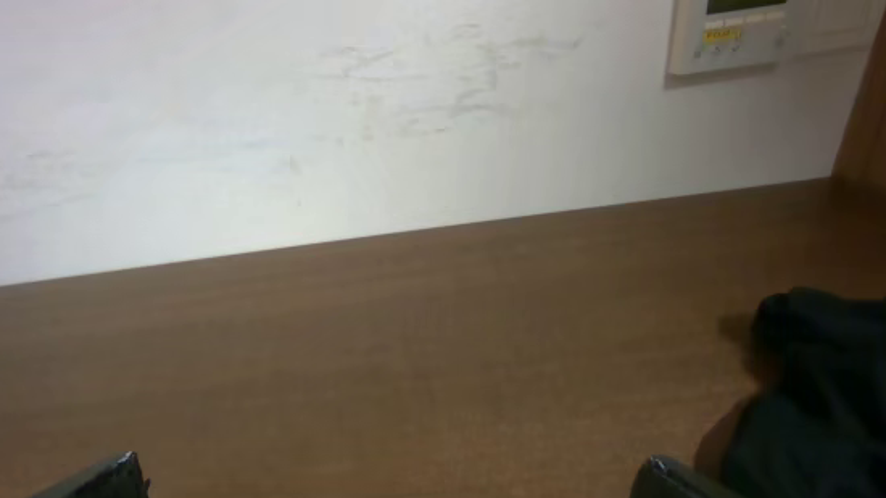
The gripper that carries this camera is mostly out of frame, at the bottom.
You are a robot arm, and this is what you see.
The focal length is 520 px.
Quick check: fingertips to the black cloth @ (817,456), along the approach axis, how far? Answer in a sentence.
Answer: I'd say 14.0 cm.
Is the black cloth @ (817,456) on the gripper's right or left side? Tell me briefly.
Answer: Looks like right.
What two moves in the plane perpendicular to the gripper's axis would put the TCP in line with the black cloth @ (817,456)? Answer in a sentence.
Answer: You'd move 22.4 cm right and 12.2 cm down.
